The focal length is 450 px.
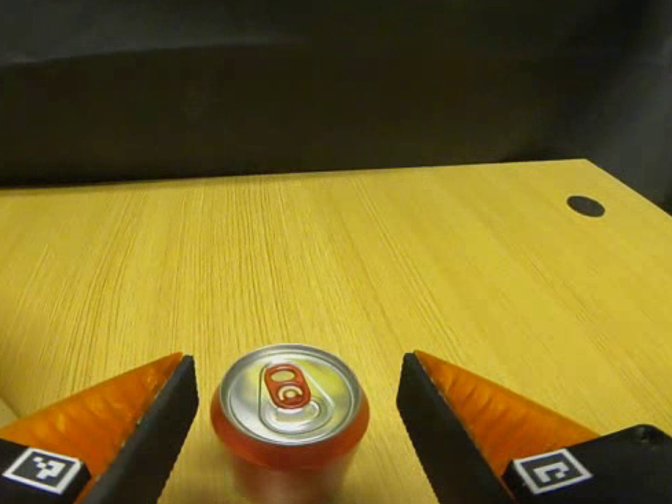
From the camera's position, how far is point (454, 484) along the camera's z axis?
9.7 cm

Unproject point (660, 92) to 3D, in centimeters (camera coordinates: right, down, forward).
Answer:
(53.3, -26.0, 52.2)

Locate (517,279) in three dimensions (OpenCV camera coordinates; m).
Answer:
(0.153, 0.031, 0.351)

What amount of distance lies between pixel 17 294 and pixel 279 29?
0.344 metres

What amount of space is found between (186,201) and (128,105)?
0.123m

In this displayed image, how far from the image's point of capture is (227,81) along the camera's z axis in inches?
14.39

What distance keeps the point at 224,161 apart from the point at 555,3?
43.5 centimetres

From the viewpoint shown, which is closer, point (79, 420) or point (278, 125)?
point (79, 420)

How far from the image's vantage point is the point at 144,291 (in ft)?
1.022

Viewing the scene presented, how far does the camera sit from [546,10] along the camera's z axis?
0.387 meters

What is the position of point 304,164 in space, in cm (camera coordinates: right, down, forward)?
(-3.4, -10.8, 46.8)

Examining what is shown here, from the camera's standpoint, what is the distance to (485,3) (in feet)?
1.200

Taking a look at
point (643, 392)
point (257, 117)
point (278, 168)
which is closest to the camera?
point (643, 392)

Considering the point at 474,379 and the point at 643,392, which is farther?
the point at 643,392

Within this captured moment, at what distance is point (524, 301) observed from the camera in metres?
0.329

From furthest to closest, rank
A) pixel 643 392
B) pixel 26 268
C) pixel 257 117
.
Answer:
pixel 257 117 → pixel 26 268 → pixel 643 392

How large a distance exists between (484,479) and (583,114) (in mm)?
585

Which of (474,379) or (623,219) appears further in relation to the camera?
(623,219)

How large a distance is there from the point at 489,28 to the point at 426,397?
43.3 cm

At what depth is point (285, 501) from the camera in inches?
6.70

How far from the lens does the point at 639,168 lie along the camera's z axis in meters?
0.609

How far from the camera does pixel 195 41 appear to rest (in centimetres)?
32.8

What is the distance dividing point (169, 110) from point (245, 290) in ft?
0.683
